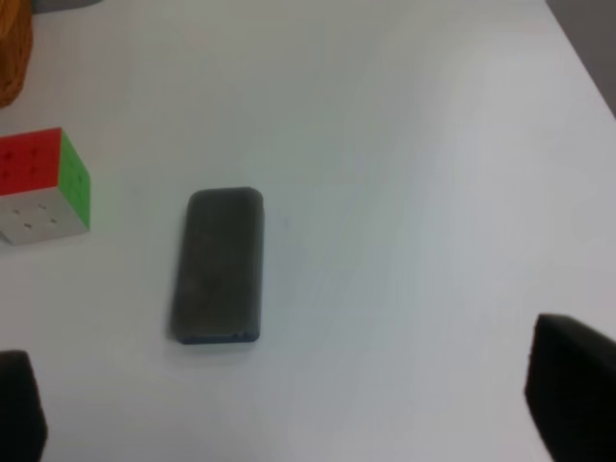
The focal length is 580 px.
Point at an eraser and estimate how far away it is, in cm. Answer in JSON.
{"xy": [218, 265], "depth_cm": 34.4}
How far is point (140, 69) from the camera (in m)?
0.481
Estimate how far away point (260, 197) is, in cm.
37.6
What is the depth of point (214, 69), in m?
0.473
